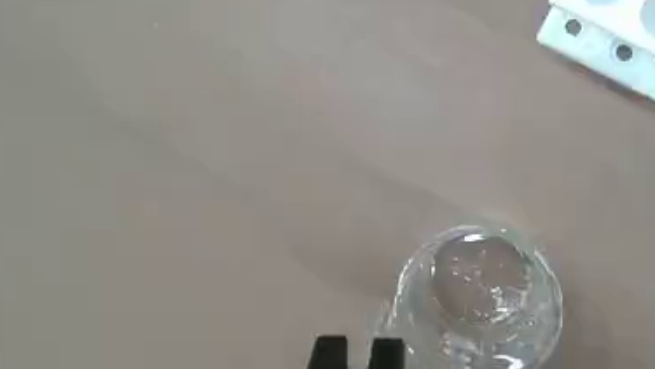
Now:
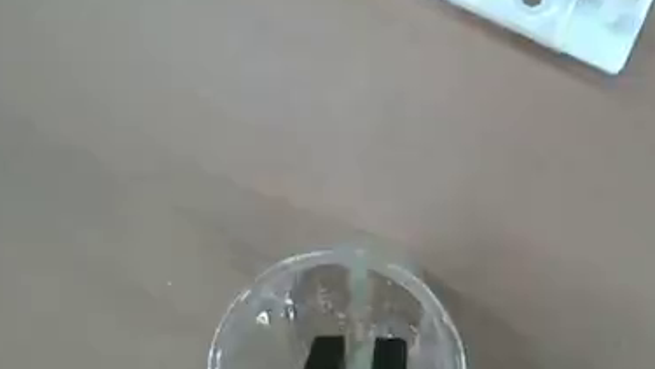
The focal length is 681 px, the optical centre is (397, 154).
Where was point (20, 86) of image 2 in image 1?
[251, 98]
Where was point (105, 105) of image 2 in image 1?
[309, 115]
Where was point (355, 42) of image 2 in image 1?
[490, 80]
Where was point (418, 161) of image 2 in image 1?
[530, 170]
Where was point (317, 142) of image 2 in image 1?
[457, 151]
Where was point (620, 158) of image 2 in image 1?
out of view
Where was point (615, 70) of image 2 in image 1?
out of view
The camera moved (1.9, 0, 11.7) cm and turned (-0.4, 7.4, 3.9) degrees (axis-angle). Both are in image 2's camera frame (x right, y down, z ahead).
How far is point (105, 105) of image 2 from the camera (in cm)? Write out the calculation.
Same point in image 1: (309, 115)
Lens distortion: small
Corrected for the turn = (309, 115) rotated by (0.4, -7.4, -3.9) degrees = (215, 118)
Disparity in x = 215 − 105 = 110 px
Pixels from centre = 215 − 397 = -182 px
Depth = (focal length × move right − pixels from centre × move ahead) ÷ disparity = (681 × 1.9 − (-182) × 11.7) ÷ 110 = (1293.9 − (-2129.4)) ÷ 110 = 3423.3 ÷ 110 = 31.1 cm
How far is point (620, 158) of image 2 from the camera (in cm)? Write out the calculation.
Same point in image 1: out of view, so can't triangulate
Estimated depth ≈ 30.2 cm
